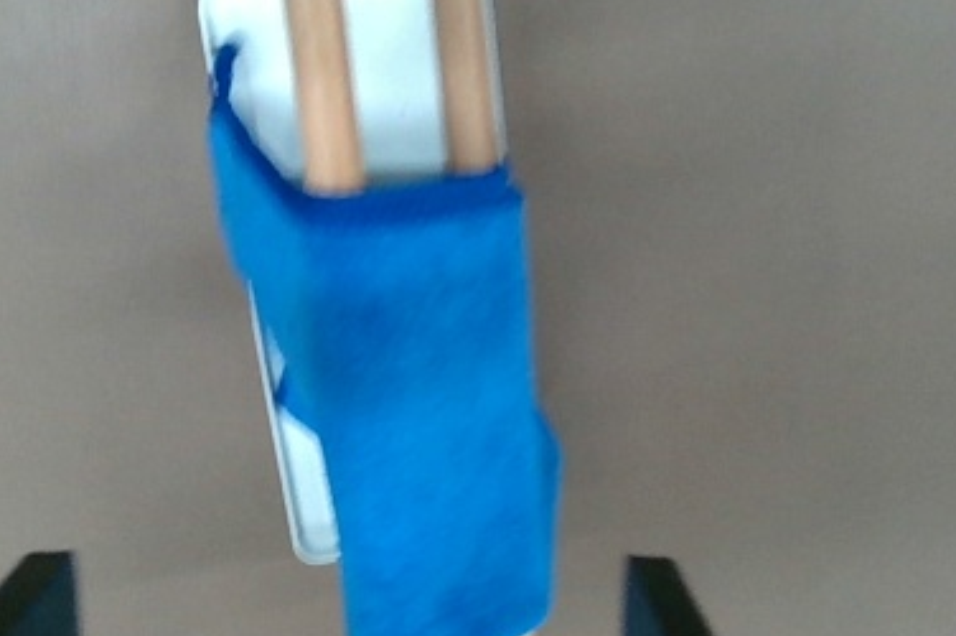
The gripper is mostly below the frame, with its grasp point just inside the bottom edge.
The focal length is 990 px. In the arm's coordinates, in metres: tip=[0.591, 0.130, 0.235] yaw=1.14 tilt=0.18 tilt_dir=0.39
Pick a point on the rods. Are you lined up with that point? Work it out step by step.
Rods: pixel (324, 97)
Where the gripper would land: (320, 388)
Offset right in the image ≈ 0.004 m
Offset up in the image ≈ 0.081 m
Image right, in the arm's axes = (cos(yaw), sin(yaw)) = (cos(1.14), sin(1.14)) = (0.418, 0.909)
Image up, in the arm's axes = (-sin(yaw), cos(yaw)) = (-0.909, 0.418)
Move = offset right * image right + offset up * image up = 0.004 * (0.418, 0.909) + 0.081 * (-0.909, 0.418) = (-0.072, 0.037) m
New position = tip + move = (0.591, 0.130) + (-0.072, 0.037) = (0.519, 0.167) m
Distance to move = sqrt((-0.072)^2 + 0.037^2) = 0.081 m
Lined up (within 0.02 m)? 0.081 >= 0.02, so no
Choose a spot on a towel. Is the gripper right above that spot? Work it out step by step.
Towel: pixel (405, 395)
Where the gripper would land: (320, 388)
Offset right in the image ≈ 0.024 m
Offset up in the image ≈ -0.003 m
Image right, in the arm's axes = (cos(yaw), sin(yaw)) = (cos(1.14), sin(1.14)) = (0.418, 0.909)
Image up, in the arm's axes = (-sin(yaw), cos(yaw)) = (-0.909, 0.418)
Move = offset right * image right + offset up * image up = 0.024 * (0.418, 0.909) + (-0.003) * (-0.909, 0.418) = (0.013, 0.021) m
New position = tip + move = (0.591, 0.130) + (0.013, 0.021) = (0.604, 0.151) m
Distance to move = sqrt(0.013^2 + 0.021^2) = 0.025 m
Lined up (within 0.02 m)? 0.025 >= 0.02, so no
